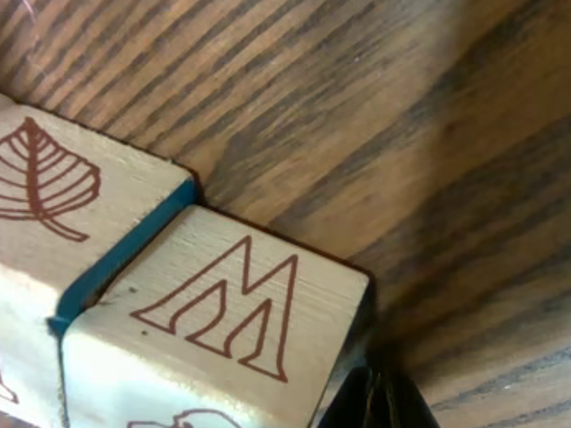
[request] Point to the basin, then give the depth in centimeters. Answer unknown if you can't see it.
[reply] unknown
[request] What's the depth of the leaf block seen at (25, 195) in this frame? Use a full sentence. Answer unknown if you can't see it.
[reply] Seen from the camera, the leaf block seen at (25, 195) lies at a depth of 7.4 cm.
